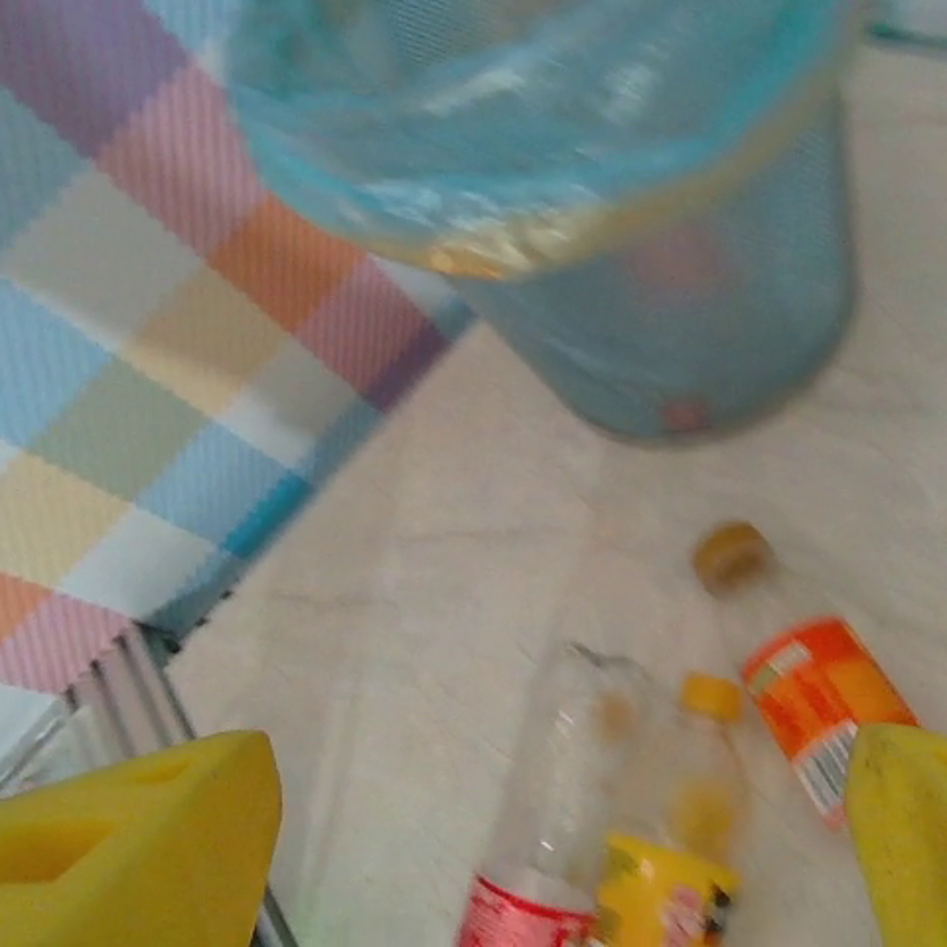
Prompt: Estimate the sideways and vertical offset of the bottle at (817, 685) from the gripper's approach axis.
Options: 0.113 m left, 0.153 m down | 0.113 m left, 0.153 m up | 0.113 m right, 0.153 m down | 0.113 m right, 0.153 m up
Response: 0.113 m right, 0.153 m down

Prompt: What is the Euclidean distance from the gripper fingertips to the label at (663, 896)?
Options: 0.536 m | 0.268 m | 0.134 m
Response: 0.268 m

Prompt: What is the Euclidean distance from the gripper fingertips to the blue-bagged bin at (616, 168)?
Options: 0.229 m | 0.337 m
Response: 0.229 m

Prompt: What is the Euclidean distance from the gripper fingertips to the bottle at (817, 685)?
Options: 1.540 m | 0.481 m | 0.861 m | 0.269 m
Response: 0.269 m

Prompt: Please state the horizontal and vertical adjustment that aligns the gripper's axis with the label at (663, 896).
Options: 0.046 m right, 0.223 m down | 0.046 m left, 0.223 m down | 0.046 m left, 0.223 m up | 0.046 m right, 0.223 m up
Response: 0.046 m right, 0.223 m down

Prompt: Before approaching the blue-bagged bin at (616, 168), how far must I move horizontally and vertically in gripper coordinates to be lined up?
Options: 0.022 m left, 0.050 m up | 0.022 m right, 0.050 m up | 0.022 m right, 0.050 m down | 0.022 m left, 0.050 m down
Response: 0.022 m right, 0.050 m up

